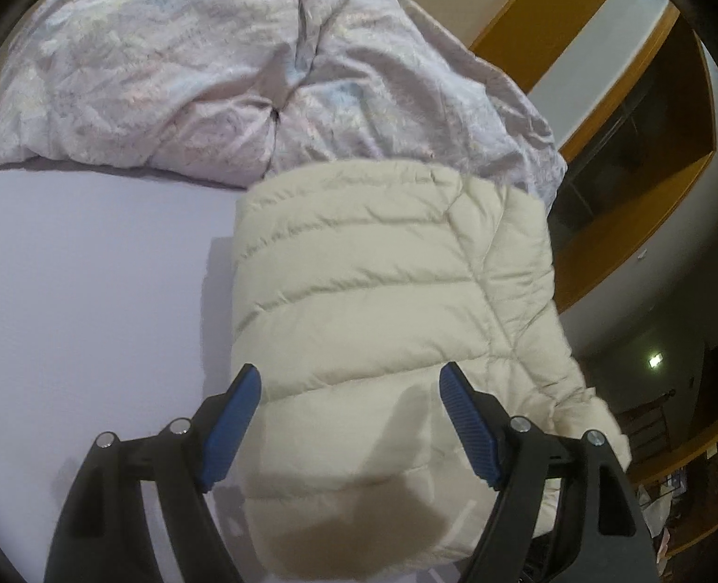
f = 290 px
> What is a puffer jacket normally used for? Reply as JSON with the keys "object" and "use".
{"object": "puffer jacket", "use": "keeping the wearer warm in cold weather"}
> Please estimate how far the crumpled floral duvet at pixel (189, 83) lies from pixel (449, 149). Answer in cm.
34.9 centimeters
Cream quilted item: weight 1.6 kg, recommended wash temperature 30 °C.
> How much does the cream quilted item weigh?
1.6 kg
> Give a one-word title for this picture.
Laundry
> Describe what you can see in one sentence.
A cream quilted padded item, which looks like a folded puffer garment, lies on a pale flat surface in front of my two gripper fingers, with a crumpled pastel-patterned fabric behind it.
